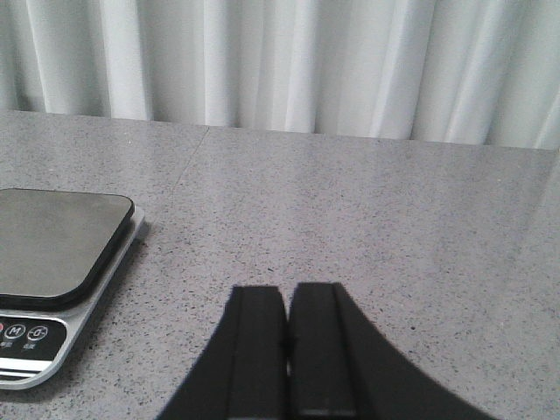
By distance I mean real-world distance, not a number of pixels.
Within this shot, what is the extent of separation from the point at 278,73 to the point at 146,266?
39.9 centimetres

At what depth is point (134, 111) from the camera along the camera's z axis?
693 millimetres

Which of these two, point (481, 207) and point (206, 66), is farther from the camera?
point (206, 66)

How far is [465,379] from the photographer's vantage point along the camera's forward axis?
29.3cm

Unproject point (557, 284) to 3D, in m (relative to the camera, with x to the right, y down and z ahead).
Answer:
(0.250, 0.076, 0.387)

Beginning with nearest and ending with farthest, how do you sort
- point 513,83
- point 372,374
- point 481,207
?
point 372,374 → point 481,207 → point 513,83

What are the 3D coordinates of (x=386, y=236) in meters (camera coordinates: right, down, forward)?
(0.111, 0.038, 0.440)

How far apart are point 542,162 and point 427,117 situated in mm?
176

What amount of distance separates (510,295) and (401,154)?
30.6 cm

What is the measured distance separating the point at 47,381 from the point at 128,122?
1.598 ft

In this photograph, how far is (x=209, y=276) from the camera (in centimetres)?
36.9

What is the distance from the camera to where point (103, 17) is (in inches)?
24.94

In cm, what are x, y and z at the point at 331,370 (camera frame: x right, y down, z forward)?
(1.0, 3.1, 8.0)

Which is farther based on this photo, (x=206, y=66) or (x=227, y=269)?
(x=206, y=66)

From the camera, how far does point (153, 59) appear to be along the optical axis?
0.66 m

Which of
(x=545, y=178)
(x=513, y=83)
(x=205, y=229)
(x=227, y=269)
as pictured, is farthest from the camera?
(x=513, y=83)

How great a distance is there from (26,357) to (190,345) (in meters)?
0.10

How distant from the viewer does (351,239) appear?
0.43 m

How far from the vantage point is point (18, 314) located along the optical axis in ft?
0.95

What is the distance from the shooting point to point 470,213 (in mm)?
492

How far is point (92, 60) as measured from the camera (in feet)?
2.25

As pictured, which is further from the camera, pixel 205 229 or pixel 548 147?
pixel 548 147

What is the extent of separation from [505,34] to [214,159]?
44.6 cm
